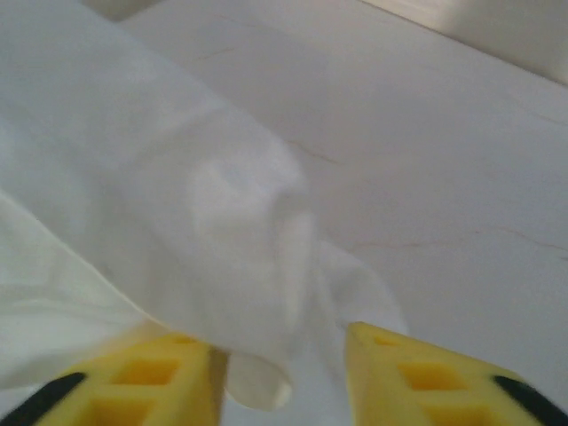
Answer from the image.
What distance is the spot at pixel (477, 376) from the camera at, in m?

0.064

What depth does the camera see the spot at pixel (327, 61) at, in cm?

48.2

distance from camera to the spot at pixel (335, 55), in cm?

48.7

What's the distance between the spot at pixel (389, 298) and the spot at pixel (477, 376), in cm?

25.4

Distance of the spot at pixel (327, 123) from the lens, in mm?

421

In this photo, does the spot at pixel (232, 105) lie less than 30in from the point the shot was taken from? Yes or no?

Yes.

